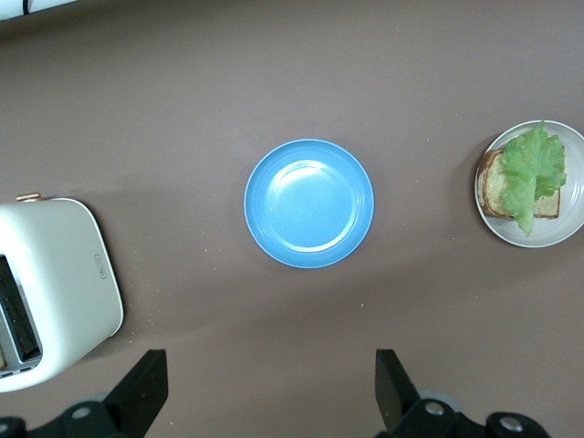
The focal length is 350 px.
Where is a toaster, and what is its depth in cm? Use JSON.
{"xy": [61, 307], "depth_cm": 42.4}
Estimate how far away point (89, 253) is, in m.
0.509
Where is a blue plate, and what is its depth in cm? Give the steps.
Position in the image: (308, 192)
Edge pixels: (251, 232), (366, 175)
Apparent size = √((366 − 251)² + (232 − 175)²) = 128 px
Real size ≈ 19.8 cm
Distance = focal length × real size / apparent size = 350 × 19.8 / 128 = 54.1 cm
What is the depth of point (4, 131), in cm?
54.3
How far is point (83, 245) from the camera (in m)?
0.499
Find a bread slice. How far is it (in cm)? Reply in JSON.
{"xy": [491, 180], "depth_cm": 52.0}
